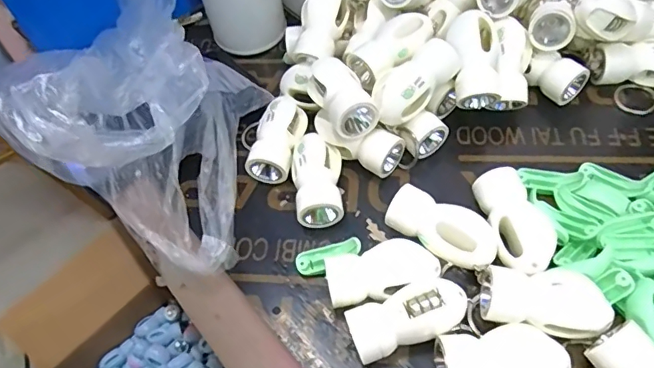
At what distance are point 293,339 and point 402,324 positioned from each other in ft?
0.225

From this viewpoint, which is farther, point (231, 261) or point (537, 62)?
point (537, 62)

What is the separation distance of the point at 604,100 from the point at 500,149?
92 mm

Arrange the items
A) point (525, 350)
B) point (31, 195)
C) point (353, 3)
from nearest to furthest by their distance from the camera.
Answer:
point (525, 350)
point (353, 3)
point (31, 195)

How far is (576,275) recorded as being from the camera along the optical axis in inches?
11.06

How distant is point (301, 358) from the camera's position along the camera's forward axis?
290 mm

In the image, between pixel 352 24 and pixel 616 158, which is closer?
pixel 616 158

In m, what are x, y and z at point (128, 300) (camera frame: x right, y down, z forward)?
(-0.356, 0.209, 0.899)

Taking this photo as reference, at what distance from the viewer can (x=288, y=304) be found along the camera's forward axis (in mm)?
309

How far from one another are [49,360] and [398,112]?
814 millimetres

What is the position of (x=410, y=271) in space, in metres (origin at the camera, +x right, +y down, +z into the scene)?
(0.048, 0.051, 0.291)

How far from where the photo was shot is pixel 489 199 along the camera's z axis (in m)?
0.311

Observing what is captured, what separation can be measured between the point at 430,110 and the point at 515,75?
64 millimetres

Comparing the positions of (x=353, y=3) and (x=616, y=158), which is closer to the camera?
(x=616, y=158)

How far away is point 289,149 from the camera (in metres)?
0.350

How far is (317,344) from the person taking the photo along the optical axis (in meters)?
0.292

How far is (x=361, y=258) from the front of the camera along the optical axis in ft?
0.978

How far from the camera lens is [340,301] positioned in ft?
0.940

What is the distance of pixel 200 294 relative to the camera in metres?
0.303

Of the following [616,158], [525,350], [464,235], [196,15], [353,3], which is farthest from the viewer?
[196,15]

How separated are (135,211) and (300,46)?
0.166 m

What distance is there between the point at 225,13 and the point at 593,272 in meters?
0.326

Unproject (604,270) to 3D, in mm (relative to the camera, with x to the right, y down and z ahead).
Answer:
(155, 48, 281)
